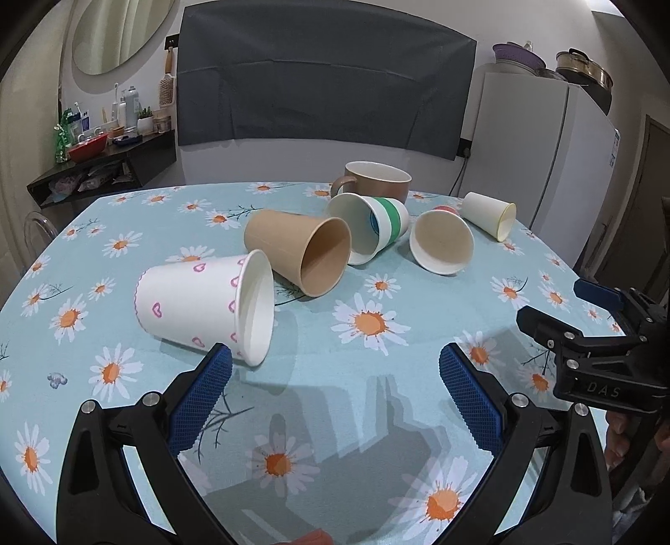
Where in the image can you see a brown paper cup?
x=300, y=256
